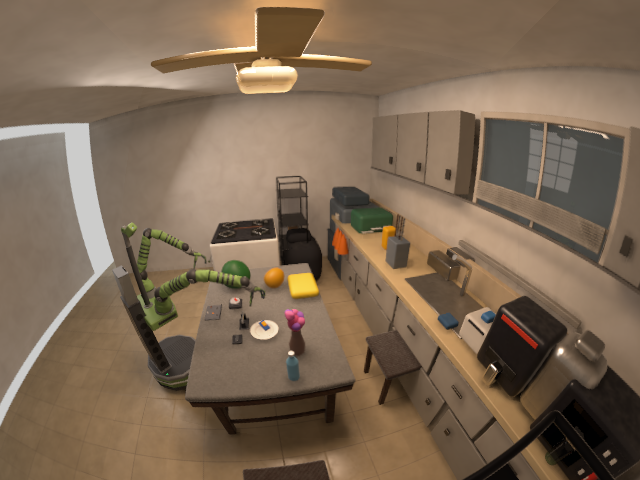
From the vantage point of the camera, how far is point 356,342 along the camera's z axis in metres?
2.70

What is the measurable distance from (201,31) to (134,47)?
1.644ft

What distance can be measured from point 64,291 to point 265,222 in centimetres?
399.2

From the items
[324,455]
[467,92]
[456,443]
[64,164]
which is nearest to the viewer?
[456,443]

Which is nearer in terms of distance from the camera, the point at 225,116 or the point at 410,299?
the point at 410,299

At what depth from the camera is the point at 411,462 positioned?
134.2 cm

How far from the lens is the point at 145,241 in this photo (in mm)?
1848

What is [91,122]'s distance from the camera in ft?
8.99

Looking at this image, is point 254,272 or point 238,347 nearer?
point 238,347

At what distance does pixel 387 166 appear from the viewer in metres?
3.26

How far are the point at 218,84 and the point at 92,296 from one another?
4073 millimetres

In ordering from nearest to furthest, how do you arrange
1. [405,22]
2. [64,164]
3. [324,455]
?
1. [405,22]
2. [324,455]
3. [64,164]

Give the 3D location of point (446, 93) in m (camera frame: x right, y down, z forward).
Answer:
(1.414, -1.638, 2.250)

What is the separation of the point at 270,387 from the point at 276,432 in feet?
2.54

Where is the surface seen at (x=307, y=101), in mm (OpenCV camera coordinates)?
(-199, -2201, 3601)

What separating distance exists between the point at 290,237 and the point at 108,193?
3.41m

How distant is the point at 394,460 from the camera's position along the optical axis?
4.539 ft

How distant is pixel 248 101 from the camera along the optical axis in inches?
133.83

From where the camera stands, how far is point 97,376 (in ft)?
5.84

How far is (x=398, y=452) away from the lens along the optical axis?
4.747ft

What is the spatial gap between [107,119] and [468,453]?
6001 mm

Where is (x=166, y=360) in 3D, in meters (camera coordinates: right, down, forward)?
(-1.435, 1.127, 1.873)

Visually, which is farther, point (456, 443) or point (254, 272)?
point (254, 272)
